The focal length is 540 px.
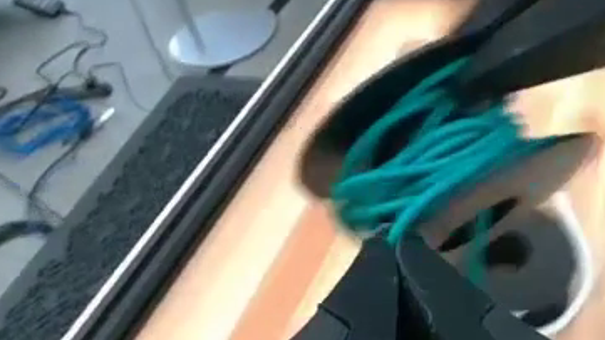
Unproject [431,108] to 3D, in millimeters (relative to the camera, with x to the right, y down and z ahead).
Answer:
(30, -15, 125)

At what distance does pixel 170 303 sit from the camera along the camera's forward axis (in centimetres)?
32.1

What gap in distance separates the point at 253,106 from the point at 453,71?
0.29 metres

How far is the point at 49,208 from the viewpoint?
1.56 meters

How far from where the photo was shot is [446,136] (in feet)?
0.41

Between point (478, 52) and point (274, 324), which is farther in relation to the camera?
point (274, 324)

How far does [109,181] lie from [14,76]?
170.8 cm

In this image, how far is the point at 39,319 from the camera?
568 millimetres

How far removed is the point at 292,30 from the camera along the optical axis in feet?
6.33

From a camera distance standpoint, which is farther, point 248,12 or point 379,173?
point 248,12

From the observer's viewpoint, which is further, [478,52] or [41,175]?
[41,175]

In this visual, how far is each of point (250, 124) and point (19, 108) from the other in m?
1.82

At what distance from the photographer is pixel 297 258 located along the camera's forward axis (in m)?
0.32

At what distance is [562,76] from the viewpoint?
125 millimetres

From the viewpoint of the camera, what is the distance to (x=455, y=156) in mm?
121

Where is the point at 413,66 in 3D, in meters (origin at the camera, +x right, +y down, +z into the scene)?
(0.026, -0.024, 0.124)

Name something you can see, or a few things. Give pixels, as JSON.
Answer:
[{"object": "teal cord", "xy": [429, 163]}]

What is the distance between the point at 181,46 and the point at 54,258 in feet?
4.84
